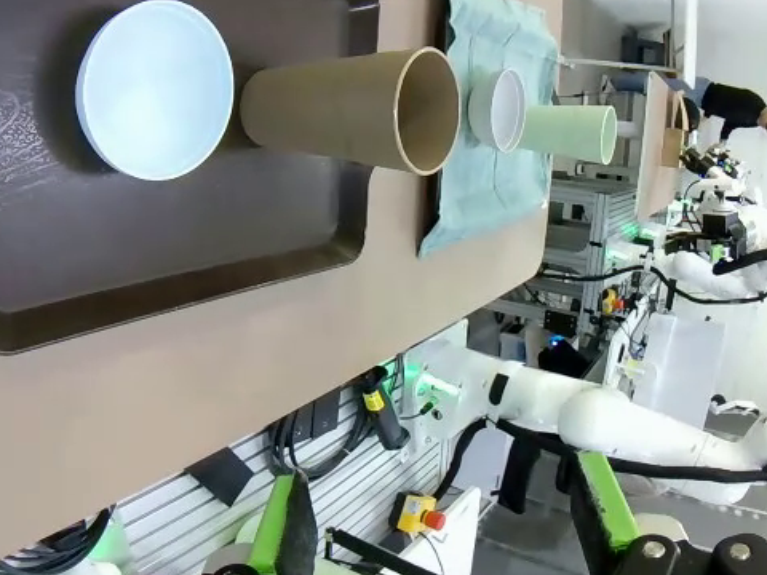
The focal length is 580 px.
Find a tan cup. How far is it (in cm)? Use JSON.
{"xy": [382, 111], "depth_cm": 35.4}
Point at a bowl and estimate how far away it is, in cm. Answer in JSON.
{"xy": [155, 83], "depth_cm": 33.3}
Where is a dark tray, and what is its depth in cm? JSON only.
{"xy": [69, 246], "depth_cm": 33.9}
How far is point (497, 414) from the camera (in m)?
1.024
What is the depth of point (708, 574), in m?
0.086
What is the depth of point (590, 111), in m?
0.795
